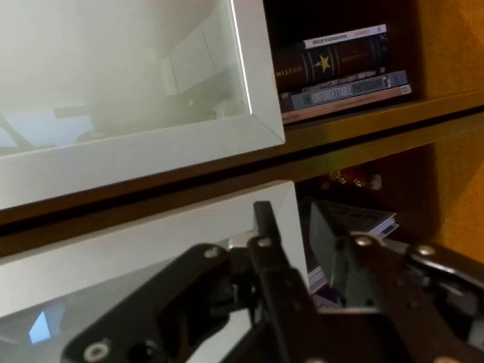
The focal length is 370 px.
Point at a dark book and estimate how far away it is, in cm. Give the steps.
Position in the image: (307, 67)
Edge pixels: (327, 45), (336, 78)
Apparent span = √((336 − 327)² + (78 − 45)²) = 34 px
True span ≈ 4.3 cm
Depth = focal length × true span ÷ apparent span = 370 × 4.3 ÷ 34 = 46.8 cm
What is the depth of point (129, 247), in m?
0.195
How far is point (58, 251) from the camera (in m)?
0.178
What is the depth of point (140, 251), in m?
0.198
